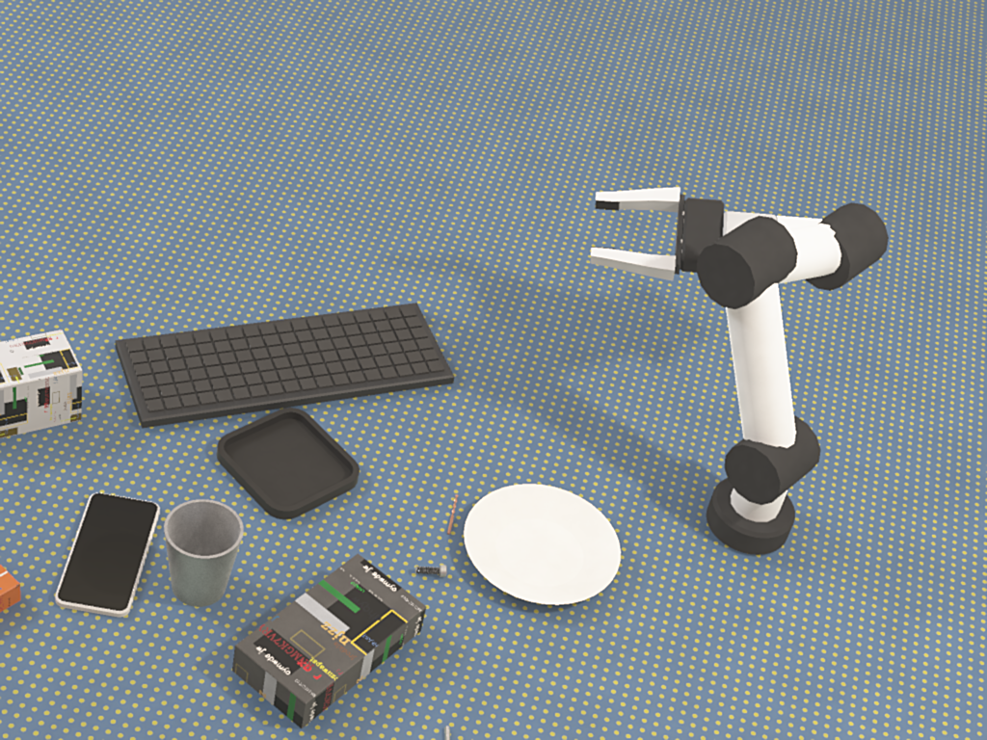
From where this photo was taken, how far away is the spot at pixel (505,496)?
Approx. 1.90 metres

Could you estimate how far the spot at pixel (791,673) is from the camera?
Approx. 1.81 metres

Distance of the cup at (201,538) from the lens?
Approx. 1.76 metres

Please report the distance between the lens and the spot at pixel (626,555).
Approx. 1.89 metres

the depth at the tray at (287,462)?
Approx. 1.90 metres

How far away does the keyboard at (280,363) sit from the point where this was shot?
Approx. 1.99 metres

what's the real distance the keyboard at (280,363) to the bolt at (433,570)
Approx. 0.32 metres

